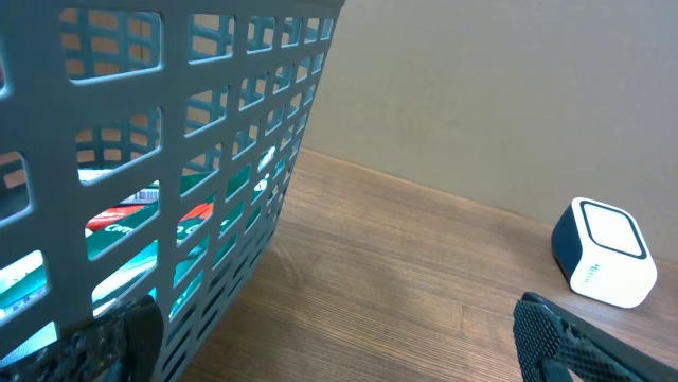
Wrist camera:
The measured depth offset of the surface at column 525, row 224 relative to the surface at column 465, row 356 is 27.0 cm.
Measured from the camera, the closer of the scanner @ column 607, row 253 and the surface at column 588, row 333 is the surface at column 588, row 333.
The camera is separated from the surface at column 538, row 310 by 8.3 cm.
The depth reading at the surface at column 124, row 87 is 8.2 cm.
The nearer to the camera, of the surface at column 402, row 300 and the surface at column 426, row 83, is the surface at column 402, row 300.
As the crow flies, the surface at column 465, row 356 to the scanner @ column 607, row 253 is 25.3 cm.
